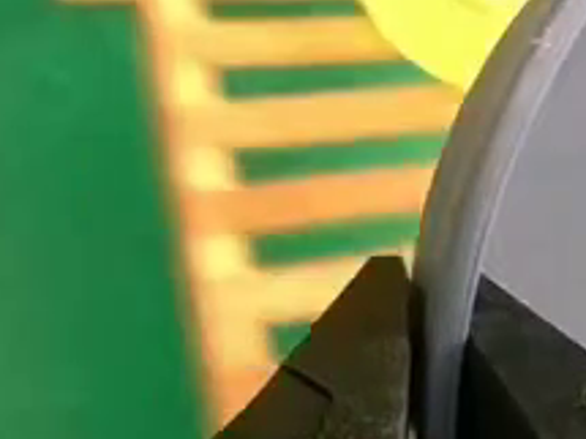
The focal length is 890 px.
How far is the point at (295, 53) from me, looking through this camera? Approximately 291 mm.
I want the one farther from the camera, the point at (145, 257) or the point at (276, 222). The point at (145, 257).
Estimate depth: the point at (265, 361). Approximately 263 mm.
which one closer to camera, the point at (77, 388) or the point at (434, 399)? The point at (434, 399).
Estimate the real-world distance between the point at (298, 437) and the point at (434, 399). Approximately 27 mm.
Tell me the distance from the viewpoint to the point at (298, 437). Approximately 66 mm.
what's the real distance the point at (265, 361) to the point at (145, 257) Approximately 181 mm.
